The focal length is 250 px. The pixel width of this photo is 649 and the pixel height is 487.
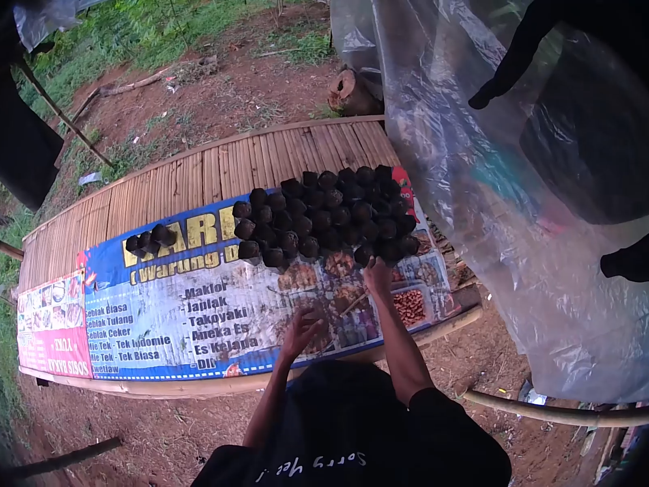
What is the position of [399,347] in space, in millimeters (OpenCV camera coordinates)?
(151, 208, 453)

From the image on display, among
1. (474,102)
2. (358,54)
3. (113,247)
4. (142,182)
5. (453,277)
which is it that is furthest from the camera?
(453,277)

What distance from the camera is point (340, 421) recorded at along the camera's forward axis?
31.7 centimetres

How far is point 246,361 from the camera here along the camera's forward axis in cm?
63.7

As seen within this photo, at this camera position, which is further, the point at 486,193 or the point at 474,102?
the point at 486,193

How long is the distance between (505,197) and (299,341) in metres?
0.914

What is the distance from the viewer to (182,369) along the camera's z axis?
1.995 feet

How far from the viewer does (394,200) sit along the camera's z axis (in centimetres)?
74.5

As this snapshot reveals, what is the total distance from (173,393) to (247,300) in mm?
418

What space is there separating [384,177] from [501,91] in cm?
46.6

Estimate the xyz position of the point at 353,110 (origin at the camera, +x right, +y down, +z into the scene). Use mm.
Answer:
(137, -613, 1024)

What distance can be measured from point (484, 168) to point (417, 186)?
1.088 ft

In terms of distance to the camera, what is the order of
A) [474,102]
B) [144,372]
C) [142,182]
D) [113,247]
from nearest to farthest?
[474,102] < [144,372] < [113,247] < [142,182]

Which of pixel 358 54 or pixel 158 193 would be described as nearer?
pixel 158 193

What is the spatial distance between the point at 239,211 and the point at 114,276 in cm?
58.4

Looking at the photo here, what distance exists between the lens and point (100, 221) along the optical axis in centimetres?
76.8

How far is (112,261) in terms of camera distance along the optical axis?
709 mm

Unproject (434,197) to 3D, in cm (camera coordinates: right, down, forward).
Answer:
(48.8, -20.3, 101.4)

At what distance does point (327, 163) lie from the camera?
85.4cm

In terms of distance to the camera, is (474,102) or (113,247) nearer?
(474,102)

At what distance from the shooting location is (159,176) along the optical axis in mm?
838

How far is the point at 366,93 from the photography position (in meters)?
1.036

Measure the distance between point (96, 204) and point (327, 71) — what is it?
298.0 centimetres
